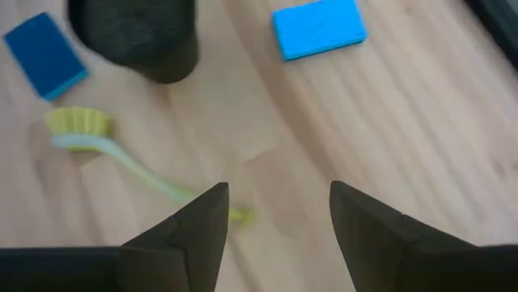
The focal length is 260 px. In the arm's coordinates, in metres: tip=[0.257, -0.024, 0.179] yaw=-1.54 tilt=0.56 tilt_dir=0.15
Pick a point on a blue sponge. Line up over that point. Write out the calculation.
Blue sponge: at (319, 27)
Where the gripper would land: (278, 196)
Offset right in the image: about 0.051 m
Offset up in the image: about 0.203 m
Image right, in the arm's axes = (cos(yaw), sin(yaw)) = (cos(-1.54), sin(-1.54)) = (0.031, -1.000)
Image up, in the arm's axes = (-sin(yaw), cos(yaw)) = (1.000, 0.031)
Move = offset right * image right + offset up * image up = 0.051 * (0.031, -1.000) + 0.203 * (1.000, 0.031) = (0.205, -0.045) m
Goal = tip + move = (0.257, -0.024) + (0.205, -0.045) = (0.462, -0.069) m
Distance to move = sqrt(0.205^2 + (-0.045)^2) = 0.210 m
Lined up already (within 0.02 m)? 0.210 >= 0.02, so no
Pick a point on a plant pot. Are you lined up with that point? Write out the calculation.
Plant pot: at (139, 32)
Where the gripper would land: (278, 196)
Offset right in the image: about -0.132 m
Offset up in the image: about 0.153 m
Image right, in the arm's axes = (cos(yaw), sin(yaw)) = (cos(-1.54), sin(-1.54)) = (0.031, -1.000)
Image up, in the arm's axes = (-sin(yaw), cos(yaw)) = (1.000, 0.031)
Move = offset right * image right + offset up * image up = -0.132 * (0.031, -1.000) + 0.153 * (1.000, 0.031) = (0.149, 0.137) m
Goal = tip + move = (0.257, -0.024) + (0.149, 0.137) = (0.406, 0.113) m
Distance to move = sqrt(0.149^2 + 0.137^2) = 0.202 m
Lined up (within 0.02 m)? 0.202 >= 0.02, so no
